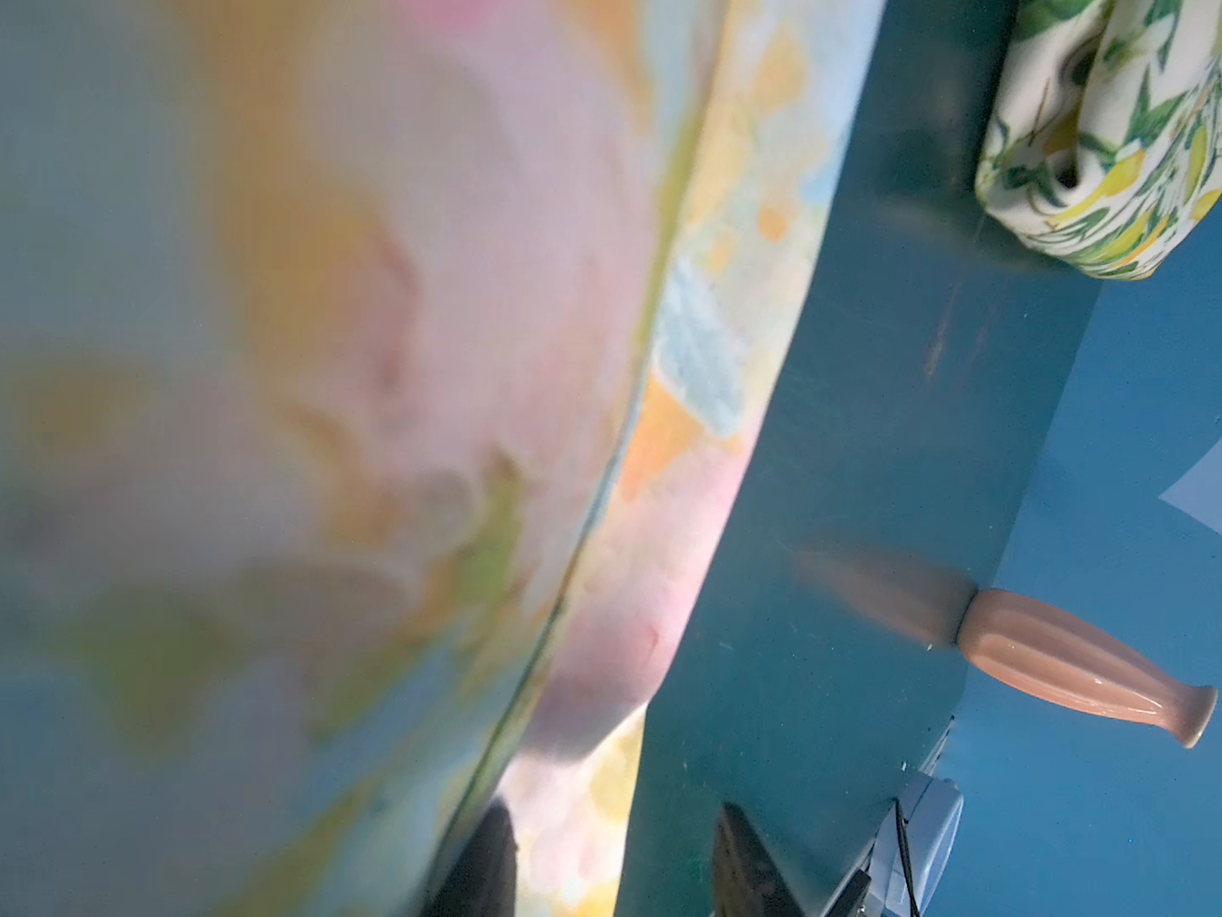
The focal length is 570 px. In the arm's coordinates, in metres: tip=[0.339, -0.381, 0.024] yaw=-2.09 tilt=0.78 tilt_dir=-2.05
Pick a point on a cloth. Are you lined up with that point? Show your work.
Cloth: pixel (1157, 47)
Where the gripper would land if lowered straight down: (562, 778)
Error right in the image ≈ 0.151 m
Error up in the image ≈ 0.116 m
Image right, in the arm's axes = (cos(yaw), sin(yaw)) = (cos(-2.09), sin(-2.09)) = (-0.496, -0.868)
Image up, in the arm's axes = (-sin(yaw), cos(yaw)) = (0.868, -0.496)
Move = error right · image right + error up · image up = 0.151 · (-0.496, -0.868) + 0.116 · (0.868, -0.496) = (0.026, -0.189) m
Goal = tip + move = (0.339, -0.381) + (0.026, -0.189) = (0.365, -0.570) m
Distance to move = √(0.026² + (-0.189)²) = 0.191 m
Lined up (within 0.02 m)? 0.191 ≥ 0.02, so no
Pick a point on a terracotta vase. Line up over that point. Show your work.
Terracotta vase: pixel (1021, 640)
Where the gripper would land if lowered straight down: (562, 778)
Error right in the image ≈ 0.365 m
Error up in the image ≈ -0.158 m (as if seen from straight overhead; perspective puts the point's pixel above the landing spot)
Image right, in the arm's axes = (cos(yaw), sin(yaw)) = (cos(-2.09), sin(-2.09)) = (-0.496, -0.868)
Image up, in the arm's axes = (-sin(yaw), cos(yaw)) = (0.868, -0.496)
Move = error right · image right + error up · image up = 0.365 · (-0.496, -0.868) + (-0.158) · (0.868, -0.496) = (-0.318, -0.238) m
Goal = tip + move = (0.339, -0.381) + (-0.318, -0.238) = (0.021, -0.619) m
Distance to move = √((-0.318)² + (-0.238)²) = 0.397 m
Lined up before the move (within 0.02 m)? 0.397 ≥ 0.02, so no
